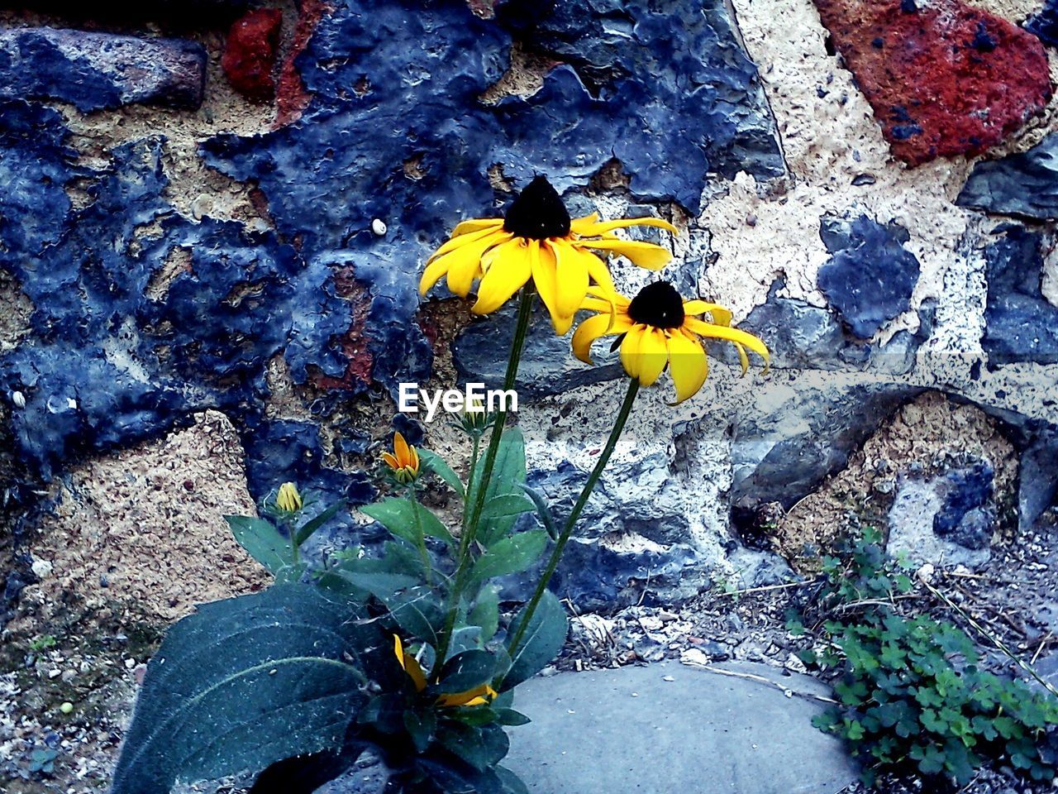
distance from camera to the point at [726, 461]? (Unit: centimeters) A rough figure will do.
62
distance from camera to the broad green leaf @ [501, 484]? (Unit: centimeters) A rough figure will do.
53
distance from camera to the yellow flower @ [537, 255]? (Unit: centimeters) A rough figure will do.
44
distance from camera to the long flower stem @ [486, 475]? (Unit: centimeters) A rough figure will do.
46
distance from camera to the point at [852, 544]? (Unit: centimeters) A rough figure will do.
63
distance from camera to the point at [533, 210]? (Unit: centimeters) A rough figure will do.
45
